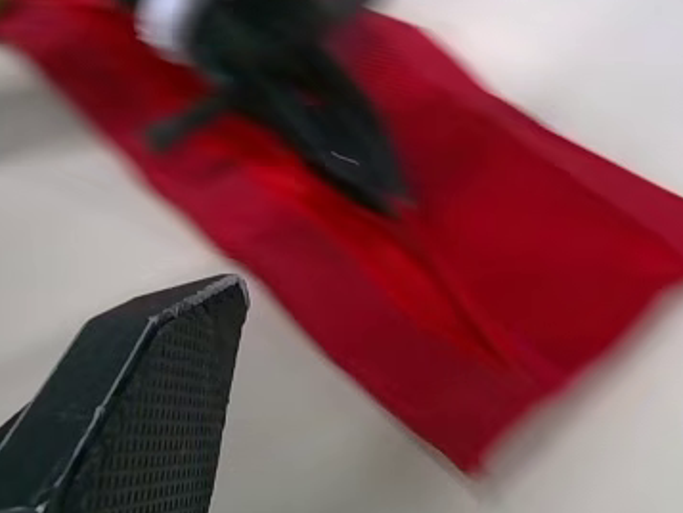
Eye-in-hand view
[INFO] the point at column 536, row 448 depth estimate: 9.5 inches.
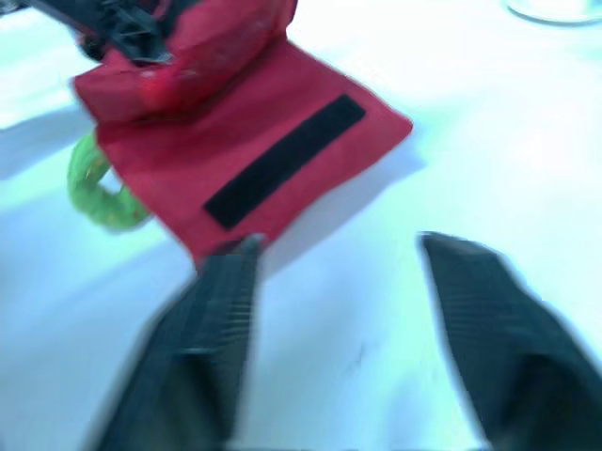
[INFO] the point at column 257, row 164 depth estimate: 8.8 inches.
